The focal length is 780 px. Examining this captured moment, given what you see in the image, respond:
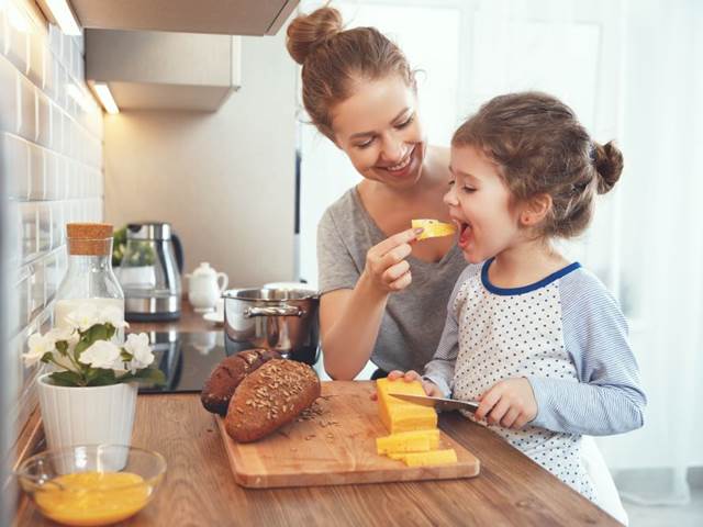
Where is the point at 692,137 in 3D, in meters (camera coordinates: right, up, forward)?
(1.45, 0.53, 3.33)

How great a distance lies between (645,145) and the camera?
3.36 meters

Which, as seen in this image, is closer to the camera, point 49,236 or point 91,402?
point 91,402

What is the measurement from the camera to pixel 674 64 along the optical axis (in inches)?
130

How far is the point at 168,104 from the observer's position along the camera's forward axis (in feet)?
8.36

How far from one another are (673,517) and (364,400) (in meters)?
2.56

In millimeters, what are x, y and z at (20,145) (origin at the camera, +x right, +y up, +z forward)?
(-474, 169, 1122)

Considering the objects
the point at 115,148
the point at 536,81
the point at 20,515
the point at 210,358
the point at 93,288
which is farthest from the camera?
the point at 536,81

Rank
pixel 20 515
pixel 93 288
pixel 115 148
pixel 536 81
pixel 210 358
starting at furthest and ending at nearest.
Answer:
1. pixel 536 81
2. pixel 115 148
3. pixel 210 358
4. pixel 93 288
5. pixel 20 515

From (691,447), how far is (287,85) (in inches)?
93.1

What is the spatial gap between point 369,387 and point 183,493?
0.53 meters

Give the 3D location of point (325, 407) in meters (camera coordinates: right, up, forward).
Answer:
(-0.04, -0.23, 1.24)

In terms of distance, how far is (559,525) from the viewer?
0.85 metres

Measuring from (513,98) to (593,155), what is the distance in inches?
7.1

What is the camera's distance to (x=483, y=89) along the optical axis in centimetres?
320

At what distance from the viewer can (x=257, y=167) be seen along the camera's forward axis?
2.78 m

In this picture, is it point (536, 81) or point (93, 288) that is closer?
point (93, 288)

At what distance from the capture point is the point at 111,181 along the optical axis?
267 cm

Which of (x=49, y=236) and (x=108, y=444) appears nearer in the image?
(x=108, y=444)

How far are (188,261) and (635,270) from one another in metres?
1.93

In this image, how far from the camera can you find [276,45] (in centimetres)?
277

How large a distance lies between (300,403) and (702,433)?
2927 mm

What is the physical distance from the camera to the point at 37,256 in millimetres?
1237
